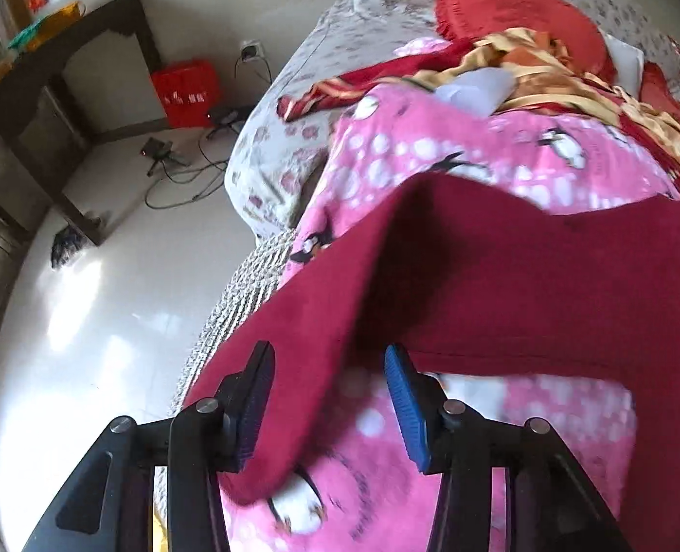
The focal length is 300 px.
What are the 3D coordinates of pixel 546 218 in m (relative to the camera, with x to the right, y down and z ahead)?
(0.124, -0.035, 0.146)

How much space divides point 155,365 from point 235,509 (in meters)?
0.742

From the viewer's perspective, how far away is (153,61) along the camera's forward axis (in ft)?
2.943

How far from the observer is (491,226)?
0.495 ft

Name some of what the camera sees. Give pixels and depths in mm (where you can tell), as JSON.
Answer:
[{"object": "red bag", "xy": [186, 88], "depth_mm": 971}, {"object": "dark wooden table", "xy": [41, 83]}]

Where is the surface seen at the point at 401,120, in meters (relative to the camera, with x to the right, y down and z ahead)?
(0.048, -0.119, 0.205)

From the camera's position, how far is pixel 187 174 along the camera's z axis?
3.316 ft

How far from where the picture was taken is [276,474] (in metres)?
0.123

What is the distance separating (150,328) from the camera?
0.744 metres

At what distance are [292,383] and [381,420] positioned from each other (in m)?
0.050

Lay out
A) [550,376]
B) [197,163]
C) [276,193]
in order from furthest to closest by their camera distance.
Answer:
[197,163], [276,193], [550,376]

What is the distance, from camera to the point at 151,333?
0.737 m

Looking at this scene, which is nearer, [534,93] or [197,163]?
[534,93]

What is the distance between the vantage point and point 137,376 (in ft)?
2.226

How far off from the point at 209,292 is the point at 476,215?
78.4cm

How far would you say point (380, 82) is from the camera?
25.6 centimetres

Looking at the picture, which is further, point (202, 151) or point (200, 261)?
point (202, 151)

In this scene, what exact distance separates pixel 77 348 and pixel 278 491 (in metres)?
1.035
